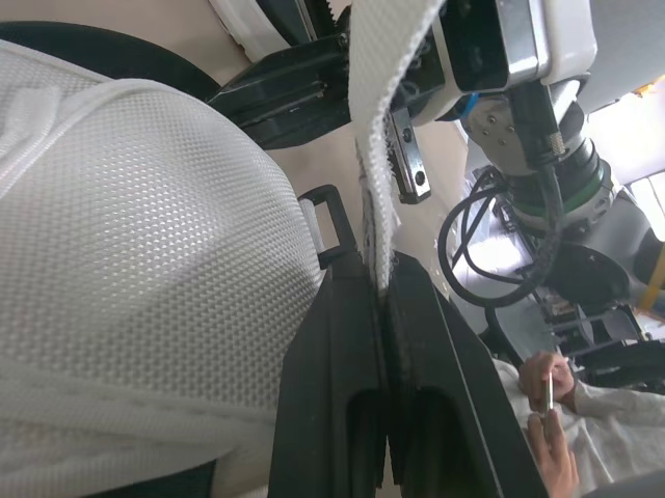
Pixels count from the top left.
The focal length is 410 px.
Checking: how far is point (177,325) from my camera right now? Roughly 0.071 meters.
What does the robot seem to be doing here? Handling a white fabric item's strap
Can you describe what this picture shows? A black gripper pinches a white textured strap beside a white mesh fabric item, with another robot arm and a person's hands in the background.
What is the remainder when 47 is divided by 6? The remainder is 5.
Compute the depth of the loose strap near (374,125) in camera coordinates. I'd say 0.069 meters.
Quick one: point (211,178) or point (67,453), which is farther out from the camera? Point (211,178) is more distant.
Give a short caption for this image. Robot gripper holding a white fabric strap
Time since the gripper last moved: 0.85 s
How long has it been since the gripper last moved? It has been 0.85 s since the gripper last moved.
